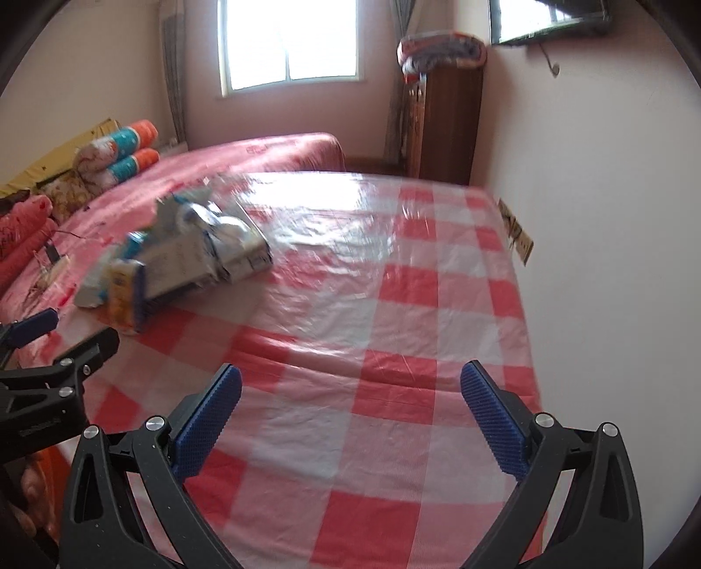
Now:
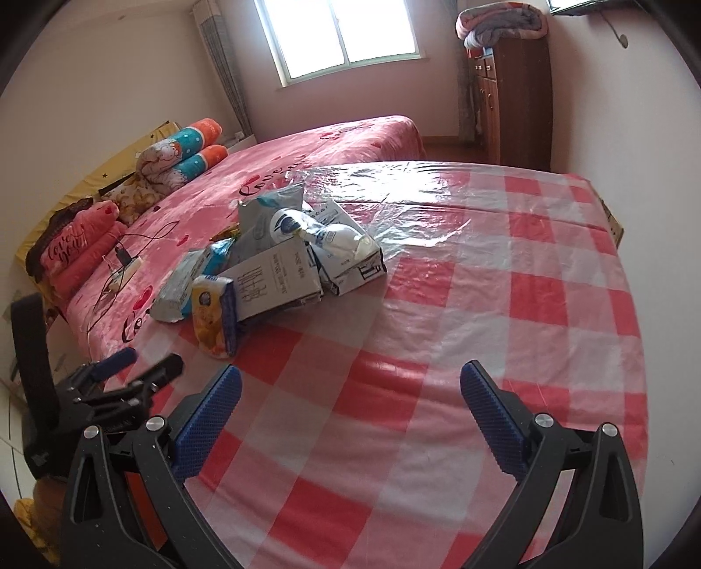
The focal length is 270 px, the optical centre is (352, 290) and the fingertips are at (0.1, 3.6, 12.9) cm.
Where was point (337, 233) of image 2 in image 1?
[230, 225]
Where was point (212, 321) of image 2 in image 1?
[124, 299]
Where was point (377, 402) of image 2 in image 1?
[251, 367]
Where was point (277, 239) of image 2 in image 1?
[183, 230]
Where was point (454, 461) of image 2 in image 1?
[319, 419]
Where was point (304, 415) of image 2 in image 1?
[191, 379]
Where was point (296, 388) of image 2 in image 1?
[187, 358]
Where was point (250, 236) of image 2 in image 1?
[163, 229]
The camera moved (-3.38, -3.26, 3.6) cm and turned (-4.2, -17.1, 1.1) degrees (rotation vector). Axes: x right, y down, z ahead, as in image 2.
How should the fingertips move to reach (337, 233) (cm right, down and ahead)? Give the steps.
In image 1: (230, 225)
Lens distortion: too large to triangulate
Depth ≈ 21.3 cm
Right of the camera = (x − centre x) × depth / focal length = (337 − 352) × 21.3 / 270 = -1.2 cm
Down from the camera = (y − centre y) × depth / focal length = (233 − 290) × 21.3 / 270 = -4.5 cm
Offset = (right, down, depth) − fingertips = (-1.2, -4.5, 21.3) − (0.1, 3.6, 12.9) = (-1.3, -8.1, 8.4) cm
Between the fingers? no
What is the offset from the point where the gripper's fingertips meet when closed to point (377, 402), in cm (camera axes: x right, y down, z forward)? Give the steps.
In image 1: (251, 367)
Lens distortion: small
Corrected for the turn = (251, 367) rotated by (4.2, 17.1, -1.1) degrees = (338, 343)
Shift in y = 343 − 402 = -59 px
Pixels from centre = 343 − 290 = 53 px
Depth = (focal length × move down − pixels from centre × move ahead) / shift = (270 × (-3.26) − 53 × 3.6) / (-59) = (-880.2 − 190.8) / (-59) = -1071 / (-59) = 18.2 cm
Right of the camera ≈ 1.7 cm
Down from the camera ≈ 8.1 cm
Offset = (right, down, depth) − fingertips = (1.7, 8.1, 18.2) − (0.1, 3.6, 12.9) = (1.6, 4.5, 5.3) cm
Between the fingers? no
